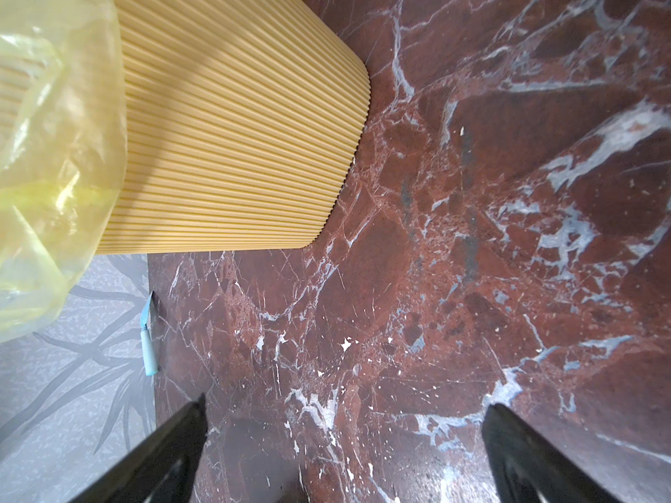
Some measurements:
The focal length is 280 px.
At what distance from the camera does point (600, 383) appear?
0.144 m
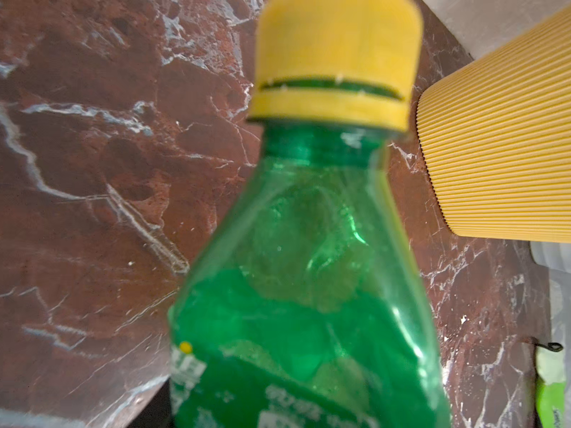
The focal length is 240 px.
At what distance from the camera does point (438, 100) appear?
0.278 m
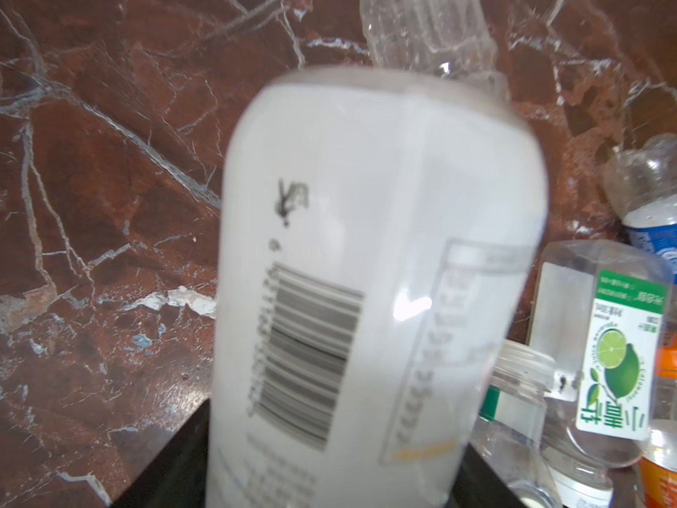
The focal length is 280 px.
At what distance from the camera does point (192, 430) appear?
0.075 m
